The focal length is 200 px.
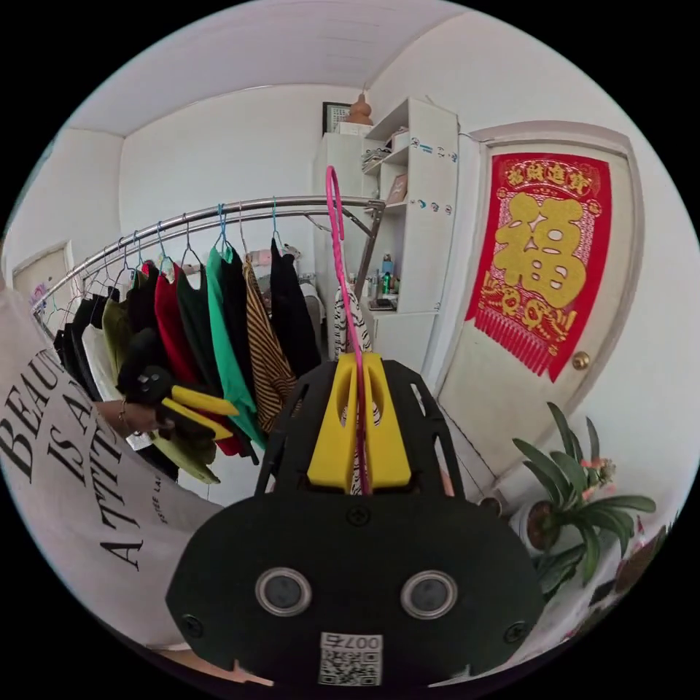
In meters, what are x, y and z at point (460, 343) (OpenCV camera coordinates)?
(0.649, -0.072, 1.067)

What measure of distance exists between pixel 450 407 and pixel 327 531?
4.538 feet

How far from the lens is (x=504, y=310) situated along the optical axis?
74.7 centimetres

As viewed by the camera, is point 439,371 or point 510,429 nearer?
point 510,429

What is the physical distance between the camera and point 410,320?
1077 mm

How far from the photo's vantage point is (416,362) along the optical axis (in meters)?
1.255

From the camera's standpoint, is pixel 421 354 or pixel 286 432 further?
pixel 421 354

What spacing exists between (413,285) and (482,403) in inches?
28.67

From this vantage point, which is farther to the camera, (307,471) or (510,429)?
(510,429)

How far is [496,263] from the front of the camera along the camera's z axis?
29.03 inches

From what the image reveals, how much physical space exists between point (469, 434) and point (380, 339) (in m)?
0.790

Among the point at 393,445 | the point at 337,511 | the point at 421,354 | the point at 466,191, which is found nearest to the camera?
the point at 337,511

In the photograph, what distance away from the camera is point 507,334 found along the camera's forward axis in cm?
75.1

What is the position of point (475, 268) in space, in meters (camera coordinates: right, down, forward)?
(0.643, -0.437, 0.856)

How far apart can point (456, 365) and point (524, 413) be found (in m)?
0.507

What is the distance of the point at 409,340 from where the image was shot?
1.150 meters

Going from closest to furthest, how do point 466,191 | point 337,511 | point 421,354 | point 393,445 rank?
point 337,511 → point 393,445 → point 466,191 → point 421,354

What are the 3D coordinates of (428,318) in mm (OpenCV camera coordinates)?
(457, -210, 1088)

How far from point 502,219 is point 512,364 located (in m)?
0.659

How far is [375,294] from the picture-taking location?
3.880 feet

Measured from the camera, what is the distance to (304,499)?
47 mm

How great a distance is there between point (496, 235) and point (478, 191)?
23.4 cm

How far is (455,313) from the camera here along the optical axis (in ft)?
3.329
